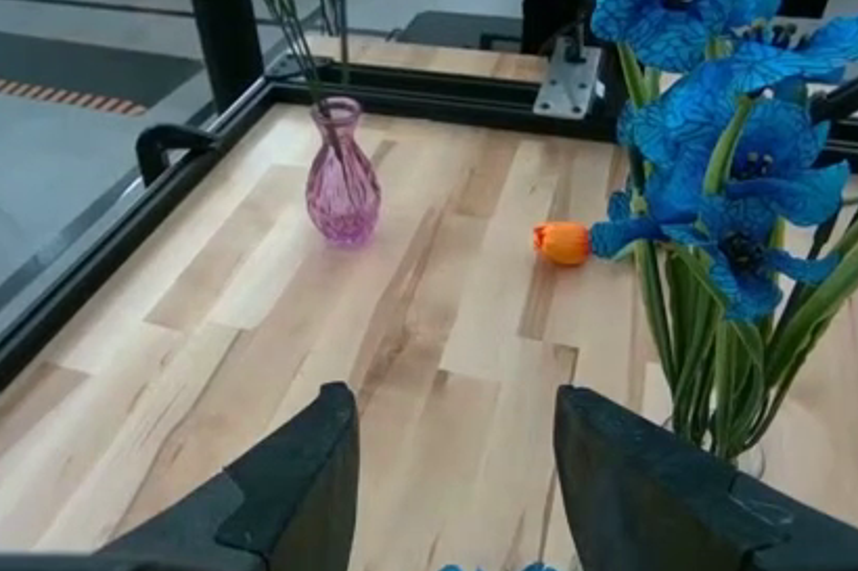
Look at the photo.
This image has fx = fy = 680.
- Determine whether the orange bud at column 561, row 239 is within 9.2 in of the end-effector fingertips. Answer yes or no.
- No
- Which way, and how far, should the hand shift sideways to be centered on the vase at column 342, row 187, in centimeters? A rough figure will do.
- Left by 5 cm
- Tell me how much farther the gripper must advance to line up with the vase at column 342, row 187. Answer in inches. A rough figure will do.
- About 17 in
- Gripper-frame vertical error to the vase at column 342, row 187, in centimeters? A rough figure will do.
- Down by 5 cm
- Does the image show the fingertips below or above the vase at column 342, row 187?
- Below
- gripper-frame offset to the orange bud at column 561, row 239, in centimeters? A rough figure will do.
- Right by 11 cm, down by 8 cm, forward by 39 cm
